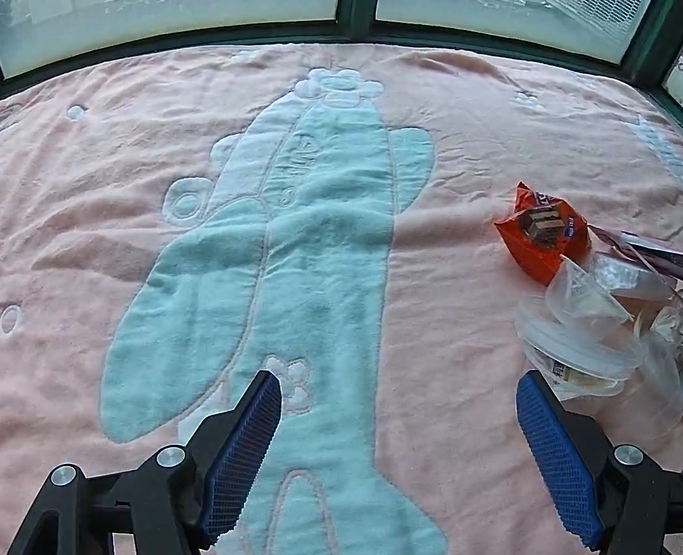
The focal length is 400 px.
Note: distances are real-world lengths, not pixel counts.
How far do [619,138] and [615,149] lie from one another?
45 mm

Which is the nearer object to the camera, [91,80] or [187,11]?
[91,80]

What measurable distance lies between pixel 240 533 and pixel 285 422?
0.070m

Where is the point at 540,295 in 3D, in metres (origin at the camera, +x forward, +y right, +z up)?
(0.278, 0.150, -0.014)

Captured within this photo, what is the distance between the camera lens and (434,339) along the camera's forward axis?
252 mm

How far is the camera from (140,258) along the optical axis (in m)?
0.271

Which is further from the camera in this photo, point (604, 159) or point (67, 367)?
point (604, 159)

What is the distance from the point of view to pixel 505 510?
0.187 m

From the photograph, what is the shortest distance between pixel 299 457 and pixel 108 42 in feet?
2.011

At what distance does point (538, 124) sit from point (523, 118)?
0.021 m

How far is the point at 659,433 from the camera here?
20.9cm

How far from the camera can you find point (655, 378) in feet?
0.750

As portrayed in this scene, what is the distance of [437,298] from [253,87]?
1.044 feet

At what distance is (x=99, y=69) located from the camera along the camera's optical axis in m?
0.429

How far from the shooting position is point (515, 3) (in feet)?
1.696

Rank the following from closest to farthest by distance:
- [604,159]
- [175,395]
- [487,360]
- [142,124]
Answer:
[175,395]
[487,360]
[142,124]
[604,159]

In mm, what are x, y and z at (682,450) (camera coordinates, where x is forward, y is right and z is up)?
(199, 249, -133)

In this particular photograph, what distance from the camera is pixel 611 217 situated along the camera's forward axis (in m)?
0.339

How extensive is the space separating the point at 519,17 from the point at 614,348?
2.026 ft

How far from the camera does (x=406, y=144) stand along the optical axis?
1.218ft

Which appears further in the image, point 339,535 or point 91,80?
point 91,80

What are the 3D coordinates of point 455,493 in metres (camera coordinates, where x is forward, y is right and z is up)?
(0.195, 0.060, -0.121)

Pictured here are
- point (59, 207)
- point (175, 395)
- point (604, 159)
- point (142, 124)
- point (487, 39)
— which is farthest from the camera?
point (487, 39)
